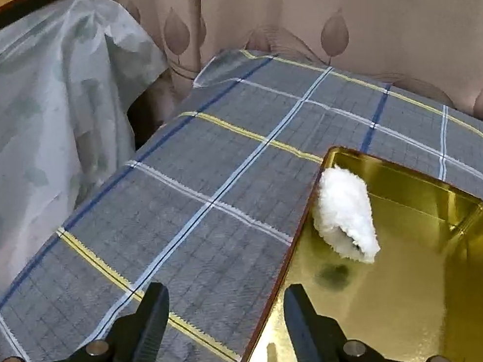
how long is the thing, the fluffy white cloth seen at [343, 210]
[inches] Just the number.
2.9
